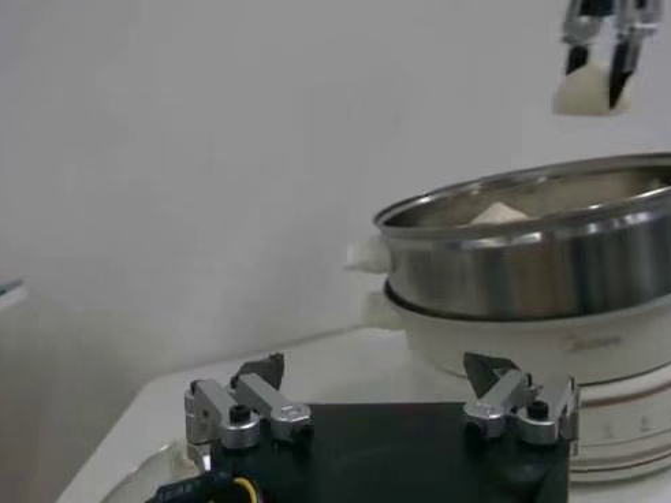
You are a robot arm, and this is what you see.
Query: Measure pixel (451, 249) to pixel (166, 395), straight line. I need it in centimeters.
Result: 53.9
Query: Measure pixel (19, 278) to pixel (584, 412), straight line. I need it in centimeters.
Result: 82.3
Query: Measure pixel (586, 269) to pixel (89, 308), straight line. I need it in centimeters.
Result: 74.8
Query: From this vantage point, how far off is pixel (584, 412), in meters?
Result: 0.315
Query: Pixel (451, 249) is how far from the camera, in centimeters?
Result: 33.1
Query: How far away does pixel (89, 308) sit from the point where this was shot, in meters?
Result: 0.759
